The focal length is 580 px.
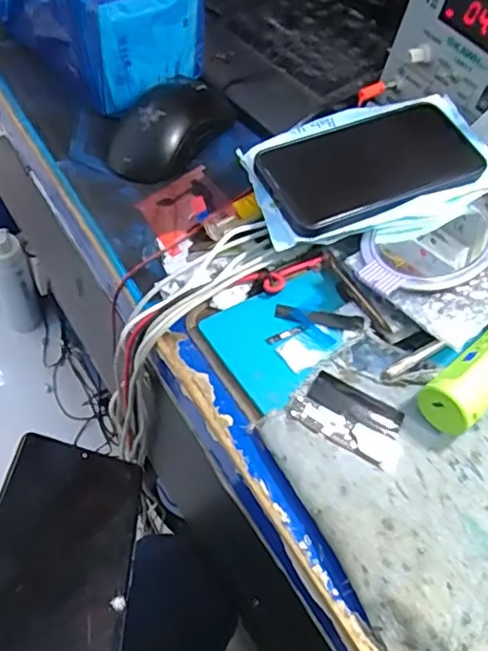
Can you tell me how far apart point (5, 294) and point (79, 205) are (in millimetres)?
871

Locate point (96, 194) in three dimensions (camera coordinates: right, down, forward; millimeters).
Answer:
(-117, -104, 465)

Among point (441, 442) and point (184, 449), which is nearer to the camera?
point (441, 442)

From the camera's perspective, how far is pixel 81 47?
1.590 feet

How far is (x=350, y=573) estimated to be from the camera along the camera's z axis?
0.305 m

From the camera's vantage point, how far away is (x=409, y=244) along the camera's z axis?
58.5 centimetres

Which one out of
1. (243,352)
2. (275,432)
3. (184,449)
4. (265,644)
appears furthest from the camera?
(265,644)

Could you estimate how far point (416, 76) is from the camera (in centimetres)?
52.7

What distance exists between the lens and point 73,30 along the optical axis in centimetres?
47.6

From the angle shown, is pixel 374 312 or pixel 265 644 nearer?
pixel 374 312

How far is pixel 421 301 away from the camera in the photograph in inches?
15.03

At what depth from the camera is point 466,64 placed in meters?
0.476

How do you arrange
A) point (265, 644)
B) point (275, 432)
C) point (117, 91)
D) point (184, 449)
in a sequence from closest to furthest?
point (275, 432)
point (117, 91)
point (184, 449)
point (265, 644)

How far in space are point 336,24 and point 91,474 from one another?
49.9 centimetres

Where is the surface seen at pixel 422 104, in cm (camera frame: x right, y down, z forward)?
(14.2, -17.5, 47.4)

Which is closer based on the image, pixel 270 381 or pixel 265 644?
pixel 270 381

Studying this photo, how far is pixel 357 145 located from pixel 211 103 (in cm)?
14.2

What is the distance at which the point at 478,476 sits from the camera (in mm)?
350

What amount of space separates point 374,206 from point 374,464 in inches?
6.97

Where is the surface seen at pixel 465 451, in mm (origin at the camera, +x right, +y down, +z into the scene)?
(136, 77, 357)

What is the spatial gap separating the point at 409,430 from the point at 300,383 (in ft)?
0.238

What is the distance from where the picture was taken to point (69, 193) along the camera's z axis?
1.518 ft

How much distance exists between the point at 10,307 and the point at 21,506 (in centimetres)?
105.6
